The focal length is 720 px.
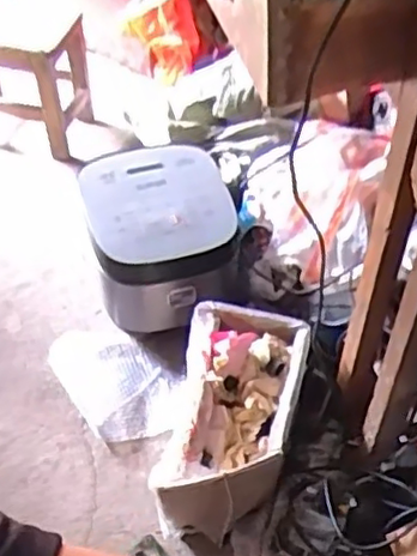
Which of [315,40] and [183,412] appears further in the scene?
[183,412]

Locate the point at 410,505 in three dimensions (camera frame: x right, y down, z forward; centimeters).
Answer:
(30.2, 33.6, 102.9)

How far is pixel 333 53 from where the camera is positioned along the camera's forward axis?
731 mm

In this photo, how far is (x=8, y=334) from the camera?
1362 millimetres

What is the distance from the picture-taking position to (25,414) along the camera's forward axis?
1.245m

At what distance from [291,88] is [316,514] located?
0.585 metres

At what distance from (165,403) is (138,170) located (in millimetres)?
399

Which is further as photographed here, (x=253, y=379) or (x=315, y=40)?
(x=253, y=379)

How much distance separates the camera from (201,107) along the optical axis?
4.804 ft

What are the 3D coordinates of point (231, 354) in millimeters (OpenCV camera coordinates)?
(37, 120, 1130)

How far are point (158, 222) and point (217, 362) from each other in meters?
0.272

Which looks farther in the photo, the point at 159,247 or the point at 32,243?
the point at 32,243

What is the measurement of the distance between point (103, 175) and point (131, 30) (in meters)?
0.551

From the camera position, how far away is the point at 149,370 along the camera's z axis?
131.2 cm

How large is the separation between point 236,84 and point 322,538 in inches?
33.92

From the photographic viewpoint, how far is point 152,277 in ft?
4.001

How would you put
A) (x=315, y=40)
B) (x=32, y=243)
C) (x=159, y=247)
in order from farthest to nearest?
(x=32, y=243)
(x=159, y=247)
(x=315, y=40)

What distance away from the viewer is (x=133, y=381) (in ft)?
4.254

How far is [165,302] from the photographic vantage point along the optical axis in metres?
1.265

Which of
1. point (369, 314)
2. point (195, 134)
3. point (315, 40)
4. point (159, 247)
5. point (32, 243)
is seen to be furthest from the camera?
point (32, 243)

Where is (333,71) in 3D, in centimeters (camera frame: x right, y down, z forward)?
(12.3, -19.5, 75.3)

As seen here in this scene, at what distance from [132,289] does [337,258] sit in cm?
35.4

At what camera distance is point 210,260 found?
1.217 m
